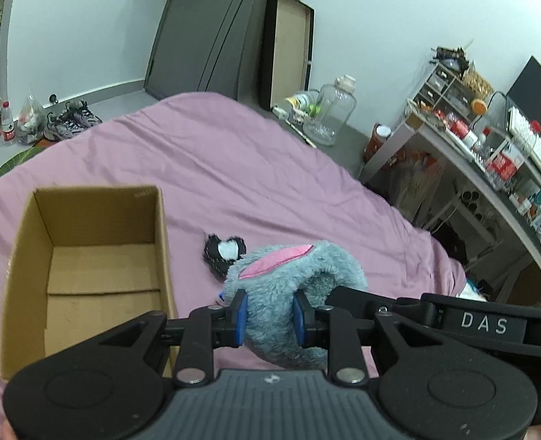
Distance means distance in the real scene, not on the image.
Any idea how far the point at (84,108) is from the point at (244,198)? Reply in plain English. It's about 107.1 cm.
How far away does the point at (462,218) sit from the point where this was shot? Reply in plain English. Estimated at 94.5 cm.
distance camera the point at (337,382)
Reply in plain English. Roughly 5.6 cm.
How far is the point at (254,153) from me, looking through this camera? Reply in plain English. Its depth is about 54.1 cm.
